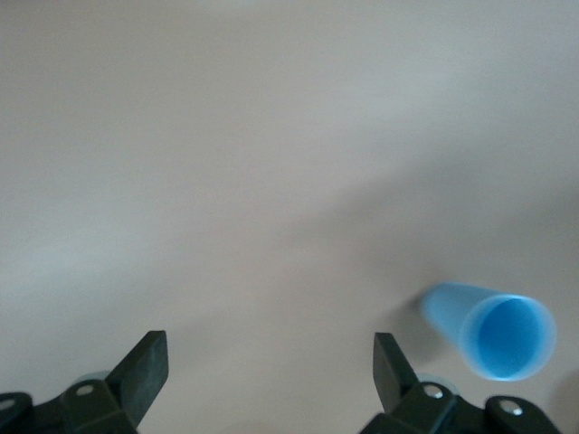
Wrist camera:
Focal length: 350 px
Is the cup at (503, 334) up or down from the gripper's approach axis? The gripper should go down.
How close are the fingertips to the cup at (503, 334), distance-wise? Around 28.3cm, I'd say.
